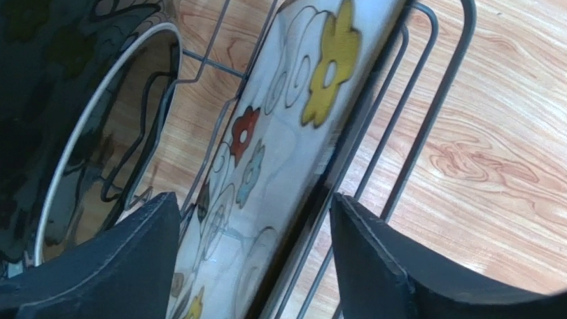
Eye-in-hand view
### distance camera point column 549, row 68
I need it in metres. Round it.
0.33

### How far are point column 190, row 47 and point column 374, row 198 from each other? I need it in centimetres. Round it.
18

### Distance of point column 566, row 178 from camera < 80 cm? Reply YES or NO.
YES.

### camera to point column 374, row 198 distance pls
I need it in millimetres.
346

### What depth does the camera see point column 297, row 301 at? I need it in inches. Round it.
14

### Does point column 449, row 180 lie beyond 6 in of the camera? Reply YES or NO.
YES.

